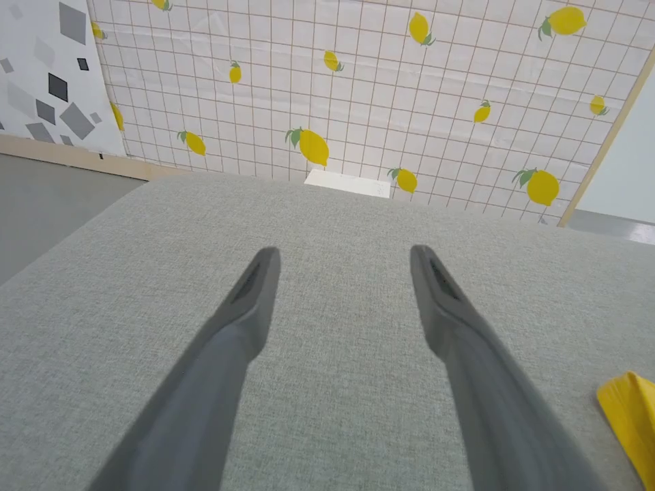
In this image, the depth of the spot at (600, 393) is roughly 0.187 metres.
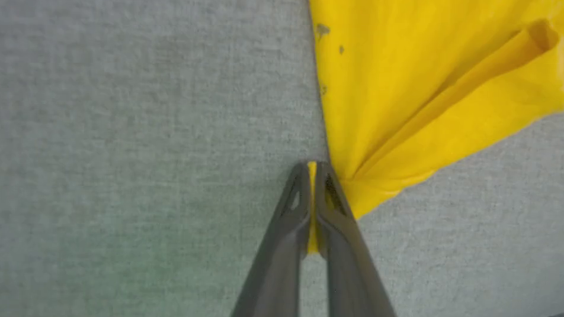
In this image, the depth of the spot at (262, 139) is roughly 0.098 metres.
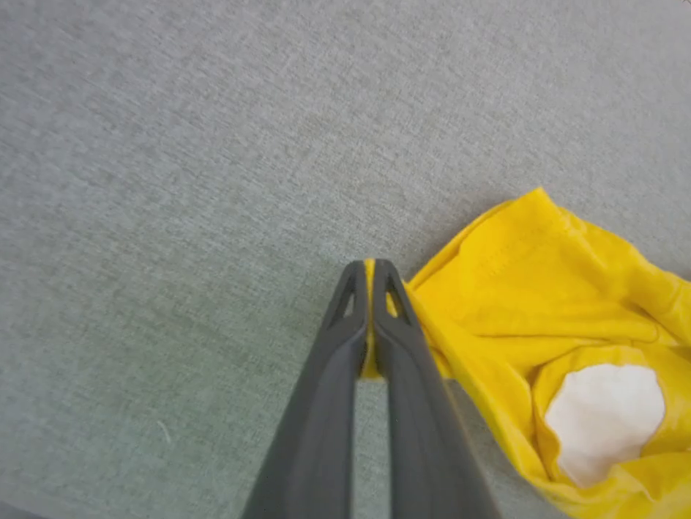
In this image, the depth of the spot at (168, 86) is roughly 0.115 metres.
